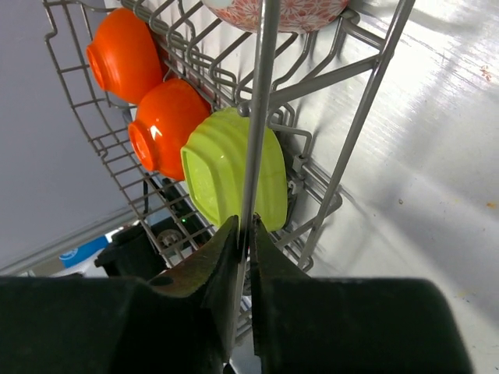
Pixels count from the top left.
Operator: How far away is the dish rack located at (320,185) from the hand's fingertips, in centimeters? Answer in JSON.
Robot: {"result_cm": 8.6}
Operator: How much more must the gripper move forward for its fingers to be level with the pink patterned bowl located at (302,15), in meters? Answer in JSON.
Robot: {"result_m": 0.064}
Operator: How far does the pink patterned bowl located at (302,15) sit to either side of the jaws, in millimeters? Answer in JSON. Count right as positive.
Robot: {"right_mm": 26}
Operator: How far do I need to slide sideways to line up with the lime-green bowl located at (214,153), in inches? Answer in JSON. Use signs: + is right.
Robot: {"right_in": -1.0}
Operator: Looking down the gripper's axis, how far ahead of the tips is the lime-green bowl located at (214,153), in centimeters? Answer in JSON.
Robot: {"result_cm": 7.3}
